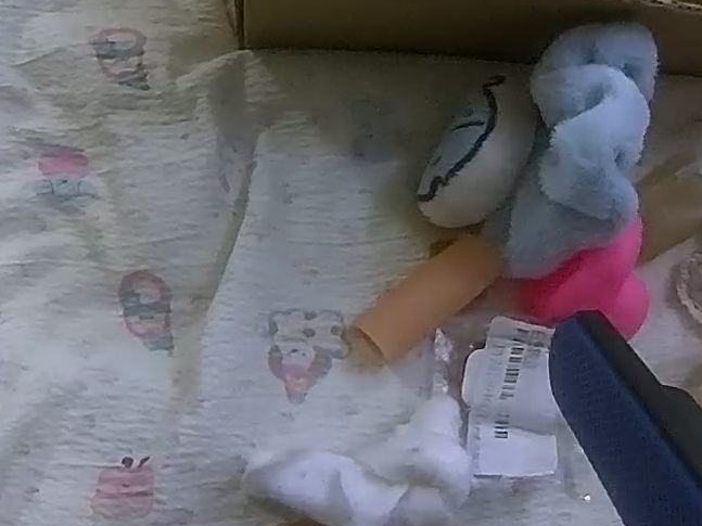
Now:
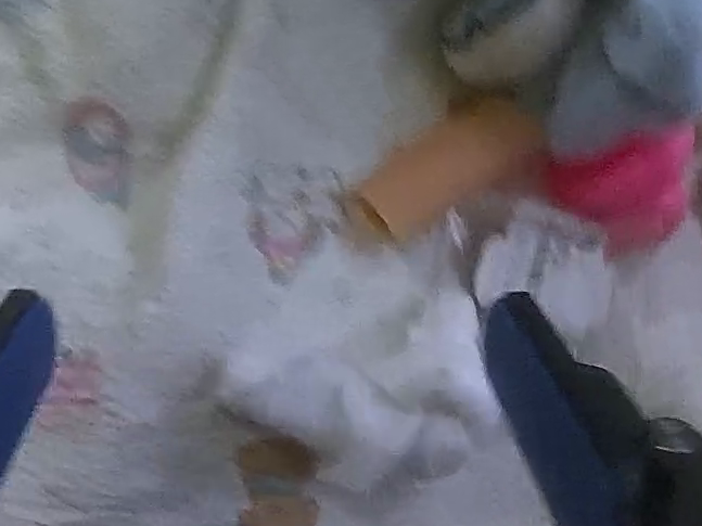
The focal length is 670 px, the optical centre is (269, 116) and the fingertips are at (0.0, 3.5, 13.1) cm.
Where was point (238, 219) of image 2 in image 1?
[258, 354]
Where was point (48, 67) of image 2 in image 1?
[102, 246]
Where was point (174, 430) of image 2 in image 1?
[213, 515]
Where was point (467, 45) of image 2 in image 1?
[432, 197]
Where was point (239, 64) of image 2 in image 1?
[249, 234]
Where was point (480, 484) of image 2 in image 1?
out of view
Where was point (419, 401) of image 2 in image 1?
[401, 476]
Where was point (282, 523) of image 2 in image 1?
out of view
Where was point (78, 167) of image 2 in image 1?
[132, 322]
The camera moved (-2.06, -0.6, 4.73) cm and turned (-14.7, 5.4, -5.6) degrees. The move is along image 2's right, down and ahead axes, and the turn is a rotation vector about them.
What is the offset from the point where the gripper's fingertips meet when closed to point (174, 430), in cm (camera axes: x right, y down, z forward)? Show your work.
Match in image 1: (213, 515)
Lens distortion: too large to triangulate
Depth ≈ 14.2 cm
Right of the camera ≈ -2.2 cm
Down from the camera ≈ 7.3 cm
Offset = (right, down, depth) - fingertips = (-2.2, 7.3, 14.2) - (0.0, 3.5, 13.1) = (-2.2, 3.8, 1.1) cm
Is that point where the fingertips would close? no
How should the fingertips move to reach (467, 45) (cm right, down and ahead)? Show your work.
Match in image 1: (432, 197)
Lens distortion: small
Corrected for the turn = (432, 197) rotated by (14.7, -5.4, 5.6) degrees = (366, 37)
Parallax in x = 366 - 467 = -101 px
Pixels from centre = 366 - 269 = 97 px
Depth = (focal length × move right - pixels from centre × move ahead) / parallax = (670 × (-2.06) - 97 × 4.73) / (-101) = (-1380.2 - 458.81) / (-101) = -1839.01 / (-101) = 18.2 cm
Right of the camera ≈ 5.6 cm
Down from the camera ≈ -2.0 cm
Offset = (right, down, depth) - fingertips = (5.6, -2.0, 18.2) - (0.0, 3.5, 13.1) = (5.6, -5.5, 5.1) cm
Is that point where the fingertips would close? no
